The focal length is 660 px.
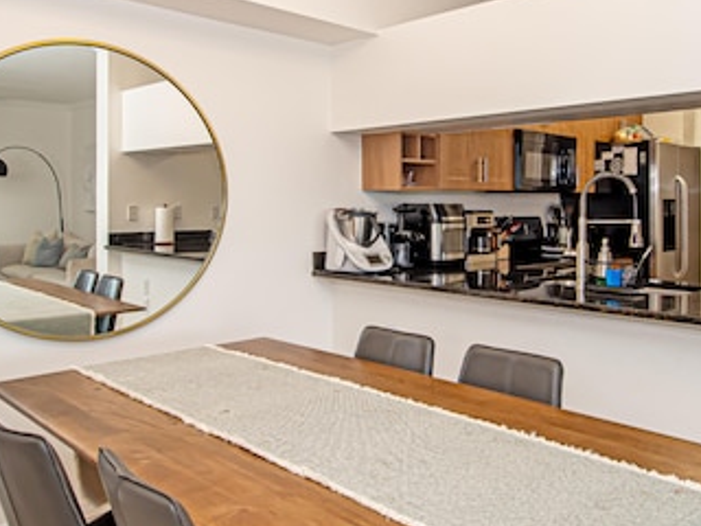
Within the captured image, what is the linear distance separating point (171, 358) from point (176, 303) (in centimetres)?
81

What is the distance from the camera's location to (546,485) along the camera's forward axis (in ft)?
4.41

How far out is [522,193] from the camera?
519 centimetres

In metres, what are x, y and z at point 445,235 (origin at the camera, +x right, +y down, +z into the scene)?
(0.60, -0.18, 4.07)

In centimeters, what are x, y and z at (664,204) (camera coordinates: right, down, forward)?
(228, -42, 463)

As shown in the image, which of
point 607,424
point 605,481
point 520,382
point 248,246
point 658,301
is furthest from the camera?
point 248,246

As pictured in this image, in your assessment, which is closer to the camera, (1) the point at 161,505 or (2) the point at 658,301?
(1) the point at 161,505

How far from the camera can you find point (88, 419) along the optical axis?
184cm

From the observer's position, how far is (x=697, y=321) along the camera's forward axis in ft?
7.38

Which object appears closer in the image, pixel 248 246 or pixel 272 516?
pixel 272 516

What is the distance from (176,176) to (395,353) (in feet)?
4.82

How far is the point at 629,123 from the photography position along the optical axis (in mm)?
5046

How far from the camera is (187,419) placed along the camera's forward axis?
181cm

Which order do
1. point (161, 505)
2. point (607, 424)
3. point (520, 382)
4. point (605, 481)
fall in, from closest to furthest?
point (161, 505) → point (605, 481) → point (607, 424) → point (520, 382)

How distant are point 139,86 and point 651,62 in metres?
2.22

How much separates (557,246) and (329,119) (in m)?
2.52

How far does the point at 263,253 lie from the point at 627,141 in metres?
2.96

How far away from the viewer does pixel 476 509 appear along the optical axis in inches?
49.4

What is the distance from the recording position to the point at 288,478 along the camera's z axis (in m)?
1.44

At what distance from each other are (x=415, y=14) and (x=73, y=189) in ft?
6.89

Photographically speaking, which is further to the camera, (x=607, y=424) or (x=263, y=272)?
(x=263, y=272)

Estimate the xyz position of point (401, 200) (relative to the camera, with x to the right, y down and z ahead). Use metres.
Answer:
(0.35, -0.42, 4.31)

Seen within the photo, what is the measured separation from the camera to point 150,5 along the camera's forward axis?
3.07 m
